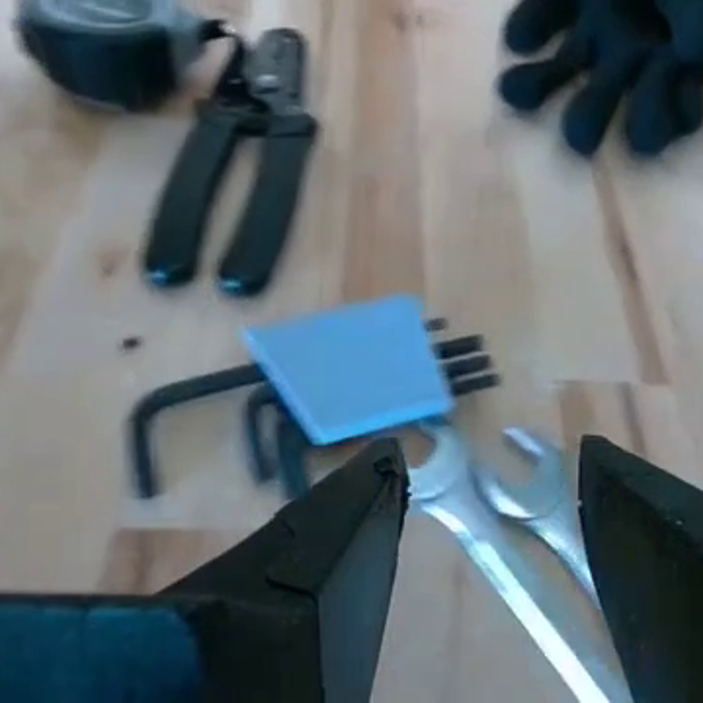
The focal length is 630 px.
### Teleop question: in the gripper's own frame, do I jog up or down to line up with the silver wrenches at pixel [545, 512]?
Go down.

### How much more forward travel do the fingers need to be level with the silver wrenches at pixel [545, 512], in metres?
Approx. 0.064 m.

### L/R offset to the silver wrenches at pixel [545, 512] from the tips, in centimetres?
Probably 2.1 cm right.

